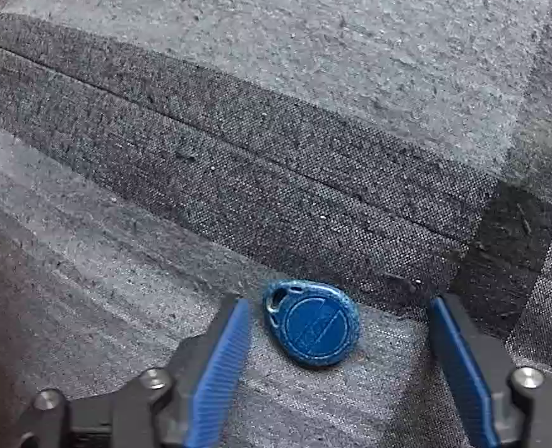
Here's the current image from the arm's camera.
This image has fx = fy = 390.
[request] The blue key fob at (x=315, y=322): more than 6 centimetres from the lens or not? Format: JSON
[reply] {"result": true}
